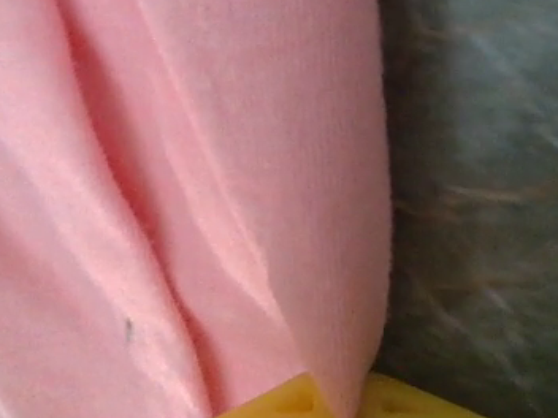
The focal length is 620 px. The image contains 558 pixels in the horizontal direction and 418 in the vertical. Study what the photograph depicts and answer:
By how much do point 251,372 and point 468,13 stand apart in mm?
65

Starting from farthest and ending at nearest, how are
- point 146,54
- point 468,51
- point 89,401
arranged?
point 89,401, point 146,54, point 468,51

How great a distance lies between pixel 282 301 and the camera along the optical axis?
8.2 centimetres

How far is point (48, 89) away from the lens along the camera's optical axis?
0.102 m

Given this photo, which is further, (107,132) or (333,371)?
(107,132)

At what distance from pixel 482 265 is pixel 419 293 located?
0.011 m

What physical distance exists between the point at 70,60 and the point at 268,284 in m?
0.048

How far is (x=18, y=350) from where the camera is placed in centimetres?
13.6

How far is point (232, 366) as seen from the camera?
103 mm

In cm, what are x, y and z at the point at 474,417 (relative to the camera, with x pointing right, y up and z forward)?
(2.4, -2.6, 7.5)

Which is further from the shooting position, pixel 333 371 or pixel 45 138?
pixel 45 138

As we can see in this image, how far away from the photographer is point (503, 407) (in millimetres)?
82

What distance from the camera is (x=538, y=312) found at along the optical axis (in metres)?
0.073

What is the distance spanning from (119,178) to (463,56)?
6.1cm

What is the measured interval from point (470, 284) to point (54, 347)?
8.9 centimetres

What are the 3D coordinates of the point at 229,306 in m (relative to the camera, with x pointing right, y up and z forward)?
(-0.007, -0.015, 0.099)

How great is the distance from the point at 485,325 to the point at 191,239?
47mm

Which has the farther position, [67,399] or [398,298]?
[67,399]

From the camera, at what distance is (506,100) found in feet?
0.214

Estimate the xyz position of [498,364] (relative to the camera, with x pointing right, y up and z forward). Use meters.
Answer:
(0.029, -0.021, 0.080)

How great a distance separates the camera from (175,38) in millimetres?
80

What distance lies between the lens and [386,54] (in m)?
0.072

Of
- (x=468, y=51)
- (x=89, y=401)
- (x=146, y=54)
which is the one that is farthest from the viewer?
(x=89, y=401)
